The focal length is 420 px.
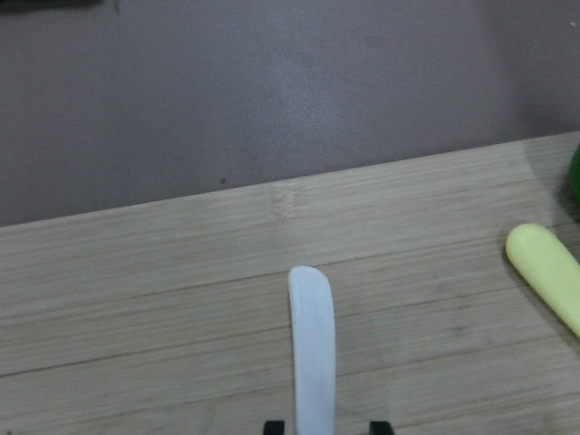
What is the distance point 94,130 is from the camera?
0.706 ft

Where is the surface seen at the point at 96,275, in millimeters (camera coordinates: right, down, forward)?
(-84, 25, 181)

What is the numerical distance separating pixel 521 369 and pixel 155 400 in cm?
14.8

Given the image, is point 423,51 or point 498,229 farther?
point 423,51

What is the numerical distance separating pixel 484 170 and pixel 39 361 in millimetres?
210

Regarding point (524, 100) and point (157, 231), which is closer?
point (157, 231)

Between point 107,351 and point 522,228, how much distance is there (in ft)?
0.595

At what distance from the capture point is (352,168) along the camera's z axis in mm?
210

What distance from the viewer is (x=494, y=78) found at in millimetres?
224

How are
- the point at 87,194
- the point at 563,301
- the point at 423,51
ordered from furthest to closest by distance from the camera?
1. the point at 423,51
2. the point at 87,194
3. the point at 563,301

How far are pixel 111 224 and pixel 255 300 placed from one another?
0.073 m

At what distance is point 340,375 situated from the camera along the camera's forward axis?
169 millimetres

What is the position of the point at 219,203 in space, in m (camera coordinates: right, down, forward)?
(-0.032, -0.006, 0.189)

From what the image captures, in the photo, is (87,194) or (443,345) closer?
(443,345)

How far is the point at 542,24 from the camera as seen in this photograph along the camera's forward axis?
0.233 meters

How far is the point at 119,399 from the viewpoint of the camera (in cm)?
16.8

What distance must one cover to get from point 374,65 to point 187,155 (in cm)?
11.1

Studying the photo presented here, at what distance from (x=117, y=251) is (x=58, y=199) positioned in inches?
1.93

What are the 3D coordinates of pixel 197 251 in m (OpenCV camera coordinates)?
(-0.041, 0.015, 0.183)

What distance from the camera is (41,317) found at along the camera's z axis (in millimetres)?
176

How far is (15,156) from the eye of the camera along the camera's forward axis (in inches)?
8.29

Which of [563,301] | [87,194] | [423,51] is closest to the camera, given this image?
[563,301]

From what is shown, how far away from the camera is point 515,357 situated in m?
0.171
